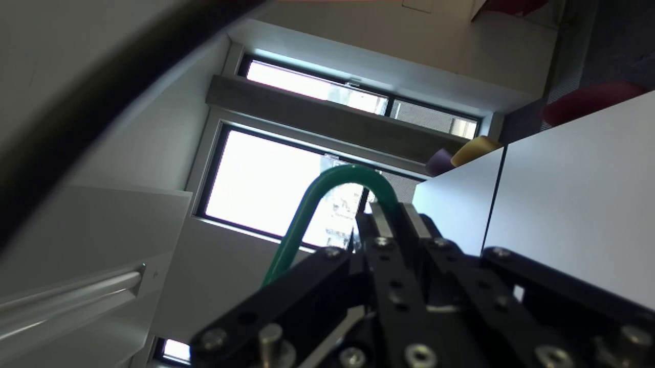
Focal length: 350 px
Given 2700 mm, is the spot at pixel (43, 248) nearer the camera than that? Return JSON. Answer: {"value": true}
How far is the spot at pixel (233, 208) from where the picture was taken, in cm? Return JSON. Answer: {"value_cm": 362.7}
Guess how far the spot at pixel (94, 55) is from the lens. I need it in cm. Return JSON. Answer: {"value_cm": 175.7}
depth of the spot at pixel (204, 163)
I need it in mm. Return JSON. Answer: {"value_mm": 3528}
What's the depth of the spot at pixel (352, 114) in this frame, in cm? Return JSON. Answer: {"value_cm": 329.4}
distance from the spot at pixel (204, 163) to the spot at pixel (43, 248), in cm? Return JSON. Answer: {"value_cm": 218.7}
